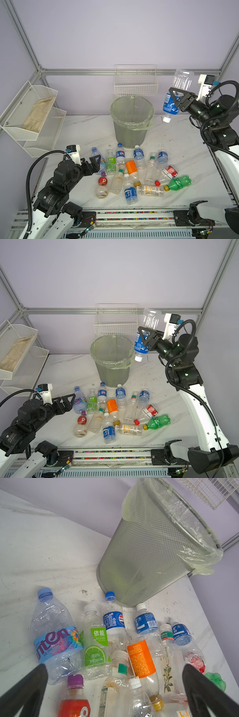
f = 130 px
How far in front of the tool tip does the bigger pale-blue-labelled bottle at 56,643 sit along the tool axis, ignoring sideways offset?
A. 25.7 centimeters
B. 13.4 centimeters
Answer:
B.
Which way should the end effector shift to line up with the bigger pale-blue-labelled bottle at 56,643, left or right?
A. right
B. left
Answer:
B.
